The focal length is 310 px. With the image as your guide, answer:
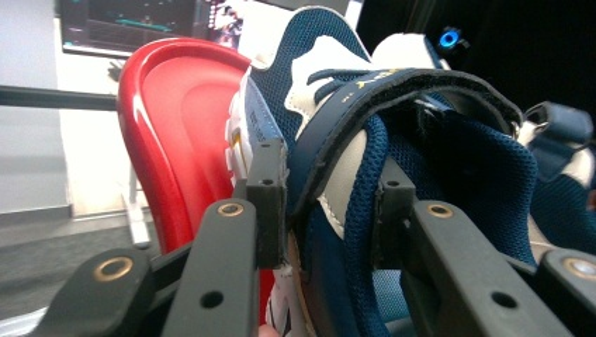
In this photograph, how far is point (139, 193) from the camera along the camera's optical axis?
172.3cm

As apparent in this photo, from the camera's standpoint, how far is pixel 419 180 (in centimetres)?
12.7

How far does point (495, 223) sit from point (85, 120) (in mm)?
1705

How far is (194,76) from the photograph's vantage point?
0.719ft

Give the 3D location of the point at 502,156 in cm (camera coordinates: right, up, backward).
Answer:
(6.4, 0.4, -9.5)

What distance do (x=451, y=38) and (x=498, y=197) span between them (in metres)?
1.425

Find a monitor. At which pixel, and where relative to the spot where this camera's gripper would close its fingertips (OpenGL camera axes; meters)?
[127, 24], offset (-0.715, 0.597, -1.138)

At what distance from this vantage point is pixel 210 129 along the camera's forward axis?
207 mm

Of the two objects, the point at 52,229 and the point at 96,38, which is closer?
the point at 96,38

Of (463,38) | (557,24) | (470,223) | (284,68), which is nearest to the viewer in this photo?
(470,223)

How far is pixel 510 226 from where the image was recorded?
3.80 inches

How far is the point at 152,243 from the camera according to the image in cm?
145.5

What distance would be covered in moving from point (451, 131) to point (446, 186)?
0.025m

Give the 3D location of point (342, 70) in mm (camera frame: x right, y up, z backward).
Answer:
(20, 44, -138)

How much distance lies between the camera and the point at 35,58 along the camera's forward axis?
1.111 meters

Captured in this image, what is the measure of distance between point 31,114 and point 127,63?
4.511ft

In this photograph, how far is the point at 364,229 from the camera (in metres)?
0.081

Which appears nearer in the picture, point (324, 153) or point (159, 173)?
point (324, 153)
